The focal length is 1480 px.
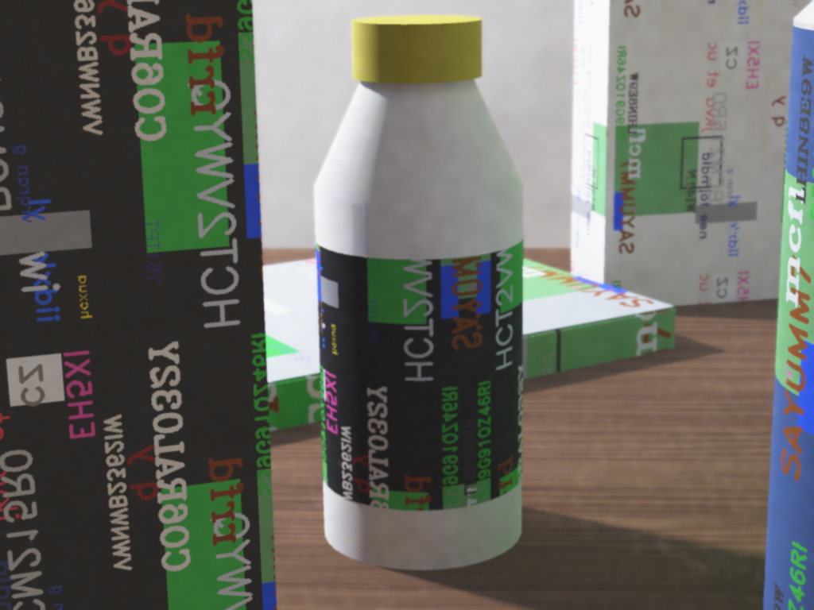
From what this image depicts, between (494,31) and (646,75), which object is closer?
(646,75)

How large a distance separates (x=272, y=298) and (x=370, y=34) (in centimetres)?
22.0

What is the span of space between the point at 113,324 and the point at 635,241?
0.39 metres

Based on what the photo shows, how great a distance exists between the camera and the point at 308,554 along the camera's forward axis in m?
0.36

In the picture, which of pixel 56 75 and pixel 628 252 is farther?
pixel 628 252

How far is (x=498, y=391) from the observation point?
34.4 cm

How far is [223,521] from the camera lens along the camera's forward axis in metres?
0.21

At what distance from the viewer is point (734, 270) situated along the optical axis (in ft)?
1.89

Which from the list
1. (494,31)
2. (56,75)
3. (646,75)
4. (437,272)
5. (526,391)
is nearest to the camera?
(56,75)

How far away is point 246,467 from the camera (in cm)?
20.5

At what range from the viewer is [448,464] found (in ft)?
1.12

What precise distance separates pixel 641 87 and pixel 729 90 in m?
0.04

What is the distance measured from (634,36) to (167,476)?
38.3 centimetres

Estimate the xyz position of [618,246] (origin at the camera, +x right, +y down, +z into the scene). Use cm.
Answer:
(8.1, -2.2, 56.4)

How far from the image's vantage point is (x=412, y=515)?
1.128ft

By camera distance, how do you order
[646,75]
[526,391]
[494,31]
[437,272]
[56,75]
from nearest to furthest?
[56,75]
[437,272]
[526,391]
[646,75]
[494,31]

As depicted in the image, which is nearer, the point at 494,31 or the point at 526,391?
the point at 526,391

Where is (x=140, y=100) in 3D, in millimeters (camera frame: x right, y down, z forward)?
(-34, -26, 189)

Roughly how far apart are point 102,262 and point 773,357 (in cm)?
36.0

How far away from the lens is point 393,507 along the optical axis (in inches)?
13.55

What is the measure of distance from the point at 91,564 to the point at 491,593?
150mm

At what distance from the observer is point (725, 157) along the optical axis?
565mm

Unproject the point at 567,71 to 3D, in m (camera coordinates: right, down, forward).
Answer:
(0.087, -0.126, 0.795)
